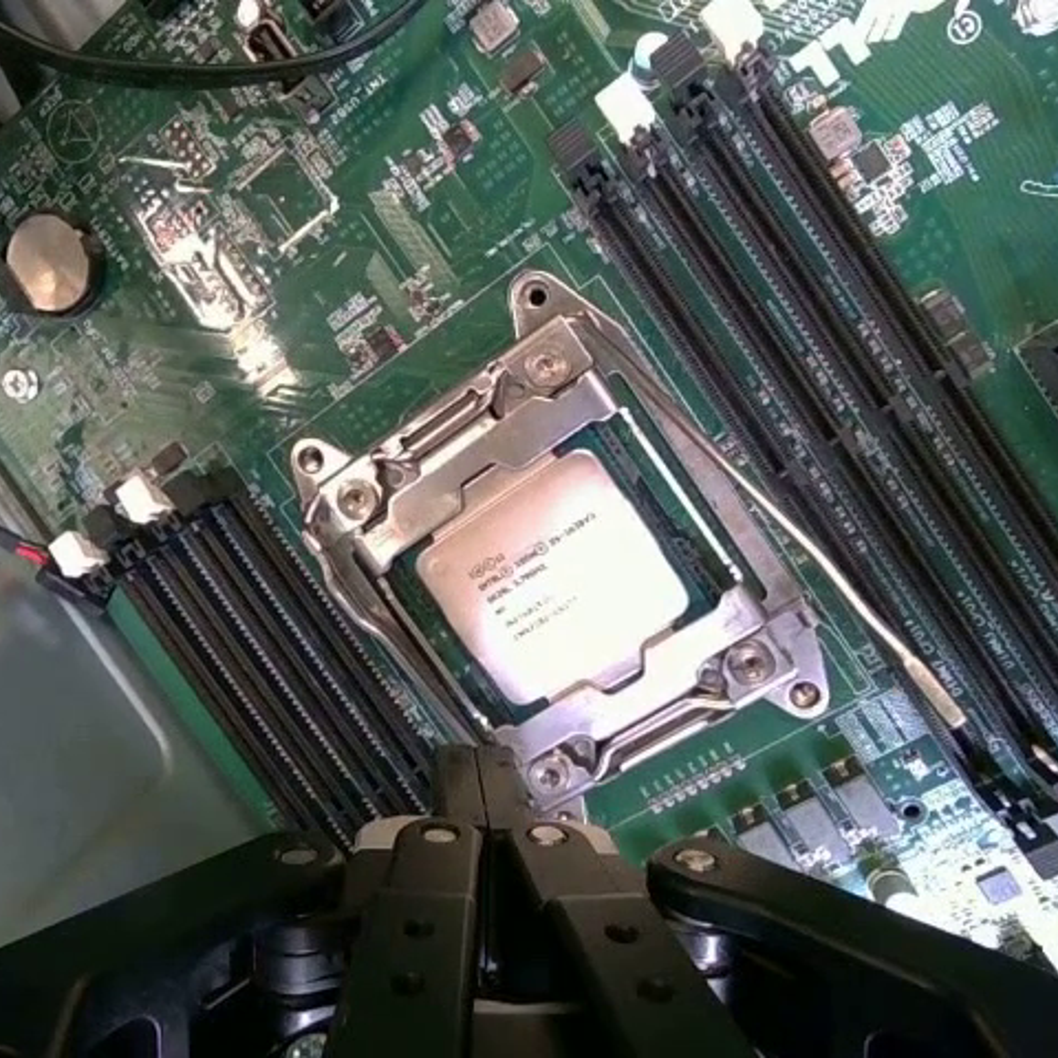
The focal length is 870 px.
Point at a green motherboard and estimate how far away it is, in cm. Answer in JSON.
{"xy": [362, 199], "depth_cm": 17.2}
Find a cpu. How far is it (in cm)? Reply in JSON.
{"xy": [560, 574], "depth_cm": 17.0}
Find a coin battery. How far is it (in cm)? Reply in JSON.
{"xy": [51, 263], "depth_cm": 18.3}
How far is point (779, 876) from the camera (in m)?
0.10
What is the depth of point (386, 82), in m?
0.17
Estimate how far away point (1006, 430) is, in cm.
15.6
